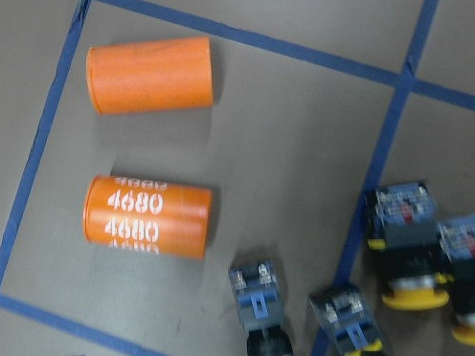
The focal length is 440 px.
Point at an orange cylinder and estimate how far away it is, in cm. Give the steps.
Position in the image: (161, 74)
Edge pixels: (87, 80), (211, 71)
Apparent span = √((211 - 87)² + (80 - 71)²) = 124 px
Actual span ≈ 8.0 cm
Distance = focal length × actual span / apparent span = 440 × 8.0 / 124 = 28.4 cm
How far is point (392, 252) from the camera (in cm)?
28.8
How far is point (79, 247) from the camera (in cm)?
33.2
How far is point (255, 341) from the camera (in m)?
0.289
